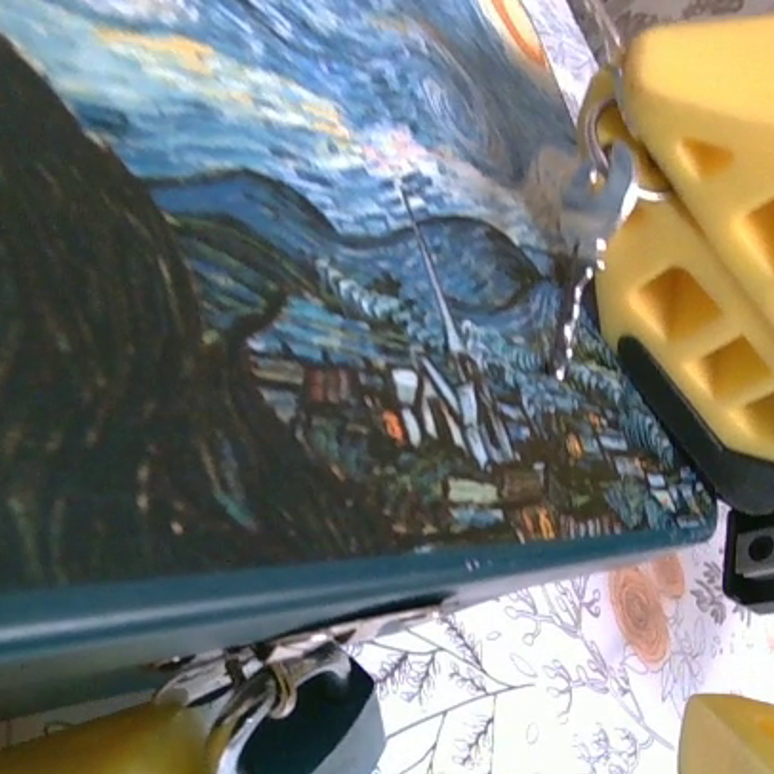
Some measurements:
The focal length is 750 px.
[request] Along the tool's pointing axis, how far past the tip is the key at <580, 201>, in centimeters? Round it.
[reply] Approx. 4 cm.
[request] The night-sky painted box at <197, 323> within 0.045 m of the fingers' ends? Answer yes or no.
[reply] No.
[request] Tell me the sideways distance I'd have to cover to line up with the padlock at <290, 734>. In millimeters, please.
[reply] Left by 18 mm.
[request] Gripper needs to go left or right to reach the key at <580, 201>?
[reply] Right.
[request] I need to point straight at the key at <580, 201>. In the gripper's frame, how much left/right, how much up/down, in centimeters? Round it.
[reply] Right by 2 cm; up by 6 cm.
